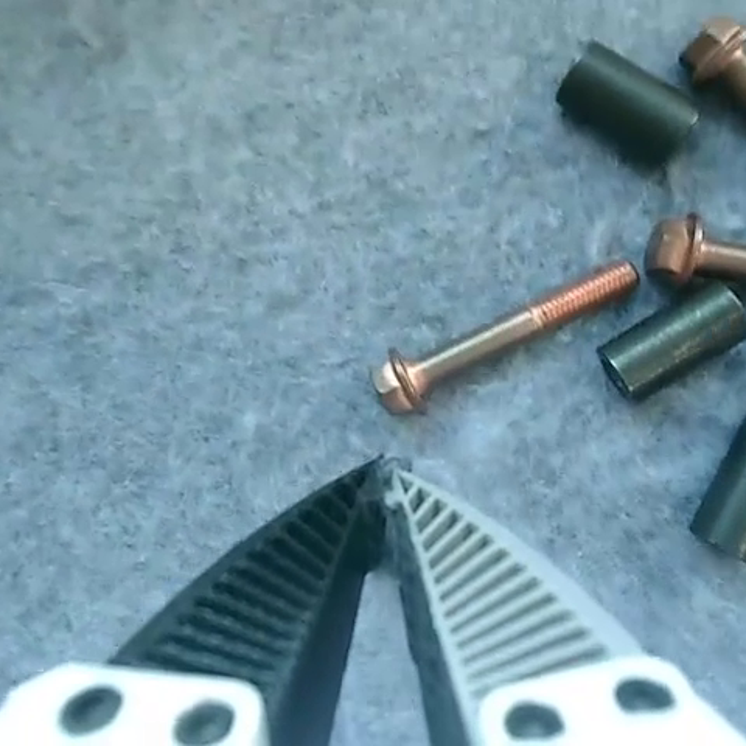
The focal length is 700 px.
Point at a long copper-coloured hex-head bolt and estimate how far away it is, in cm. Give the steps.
Location: (404, 381)
Endpoints: (377, 394), (633, 266)
Apparent size = sqrt((633 - 377)^2 + (394 - 266)^2) = 286 px
True size: about 7.5 cm
Distance = focal length * true size / apparent size = 700 * 7.5 / 286 = 18.4 cm
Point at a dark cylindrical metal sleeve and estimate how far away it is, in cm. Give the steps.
Location: (704, 325)
Endpoints: (611, 378), (740, 303)
Apparent size = sqrt((740 - 611)^2 + (378 - 303)^2) = 149 px
True size: about 3.5 cm
Distance = focal length * true size / apparent size = 700 * 3.5 / 149 = 16.4 cm
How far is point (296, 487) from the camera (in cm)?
20.0
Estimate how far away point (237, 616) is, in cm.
9.1
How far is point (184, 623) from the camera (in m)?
0.089
